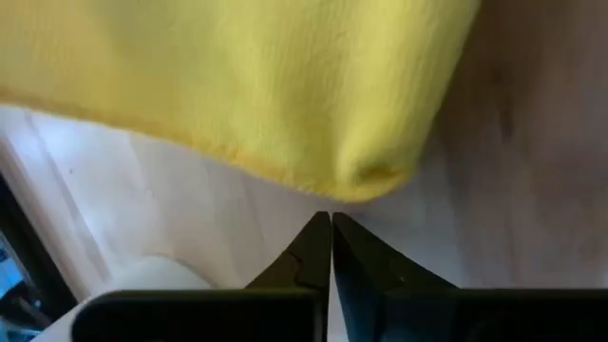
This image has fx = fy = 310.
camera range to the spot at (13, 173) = 0.232 metres
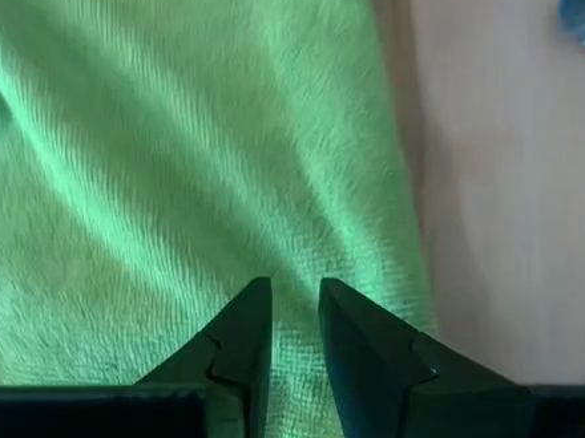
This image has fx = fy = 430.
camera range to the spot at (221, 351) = 0.066 metres
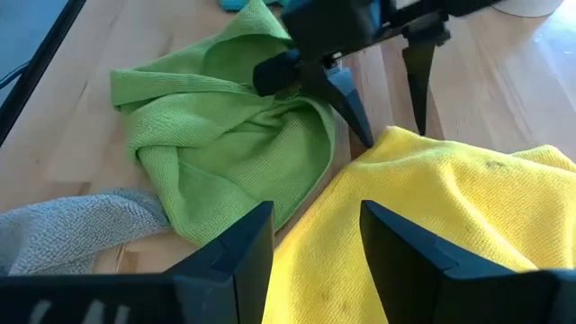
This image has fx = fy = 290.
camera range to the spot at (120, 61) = 0.313 metres
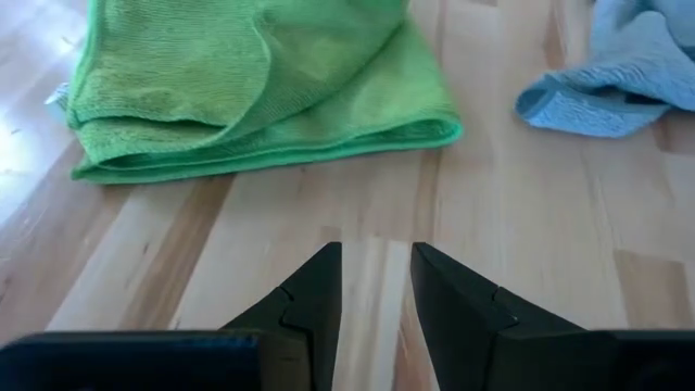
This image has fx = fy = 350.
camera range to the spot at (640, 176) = 0.186 metres
